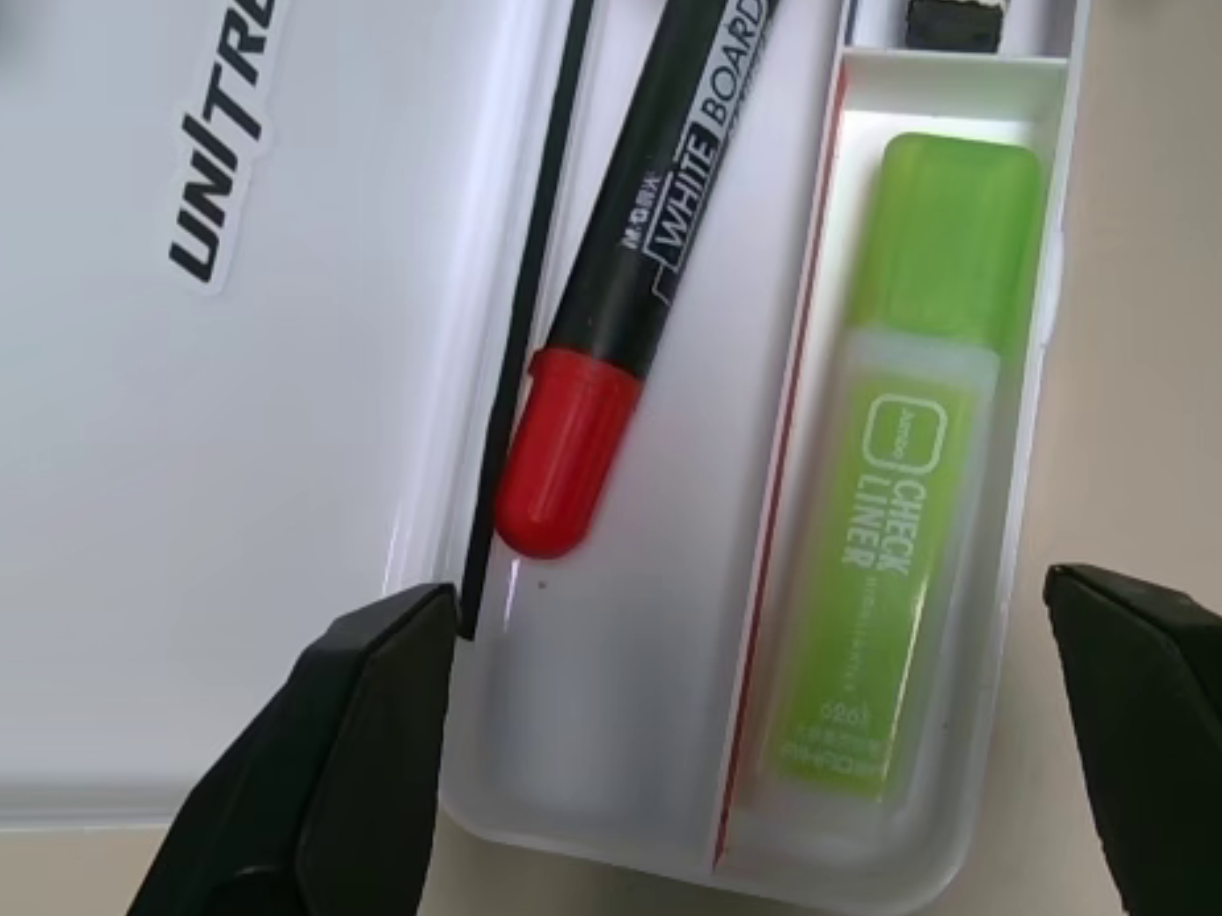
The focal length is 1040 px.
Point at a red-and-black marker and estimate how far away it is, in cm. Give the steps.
Position in the image: (589, 365)
Edge pixels: (591, 219), (687, 255)
Apparent size = sqrt((687 - 591)^2 + (255 - 219)^2) = 103 px
Real size ≈ 1.7 cm
Distance = focal length * real size / apparent size = 1040 * 1.7 / 103 = 17.2 cm
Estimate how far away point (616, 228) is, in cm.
16.8
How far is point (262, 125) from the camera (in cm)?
14.6
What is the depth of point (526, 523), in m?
0.167
